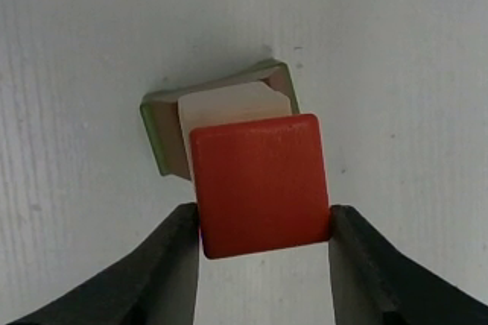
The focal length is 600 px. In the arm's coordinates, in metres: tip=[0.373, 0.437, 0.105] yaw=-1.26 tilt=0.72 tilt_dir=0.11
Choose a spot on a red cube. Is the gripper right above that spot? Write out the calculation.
Red cube: at (259, 181)
Spot straight below the gripper: (268, 201)
Offset right in the picture ≈ -0.004 m
Offset up in the picture ≈ 0.008 m
Picture right, in the arm's axes = (cos(yaw), sin(yaw)) = (cos(-1.26), sin(-1.26)) = (0.306, -0.952)
Picture up, in the arm's axes = (-sin(yaw), cos(yaw)) = (0.952, 0.306)
Move = offset right × picture right + offset up × picture up = -0.004 × (0.306, -0.952) + 0.008 × (0.952, 0.306) = (0.006, 0.006) m
Goal = tip + move = (0.373, 0.437) + (0.006, 0.006) = (0.379, 0.443) m
Distance to move = √(0.006² + 0.006²) = 0.008 m
Lined up (within 0.02 m)? 0.008 < 0.02, so yes
